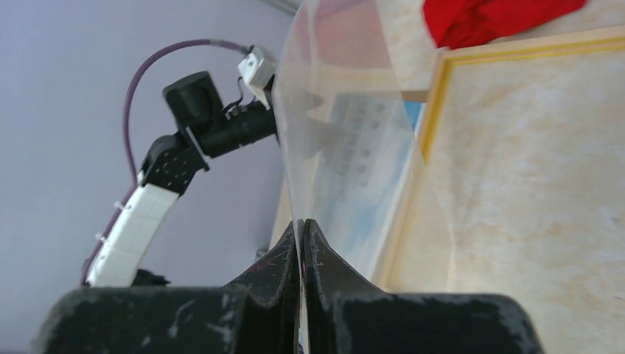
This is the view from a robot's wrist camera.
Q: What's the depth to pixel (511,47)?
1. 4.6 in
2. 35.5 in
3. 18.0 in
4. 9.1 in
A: 3
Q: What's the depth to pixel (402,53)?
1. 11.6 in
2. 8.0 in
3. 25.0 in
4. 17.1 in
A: 3
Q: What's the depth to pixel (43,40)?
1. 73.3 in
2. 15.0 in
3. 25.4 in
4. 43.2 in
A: 3
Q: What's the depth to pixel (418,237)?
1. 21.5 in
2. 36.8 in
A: 1
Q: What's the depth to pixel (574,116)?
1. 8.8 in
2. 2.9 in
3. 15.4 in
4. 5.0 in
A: 3
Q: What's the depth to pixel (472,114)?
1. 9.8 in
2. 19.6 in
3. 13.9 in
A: 2
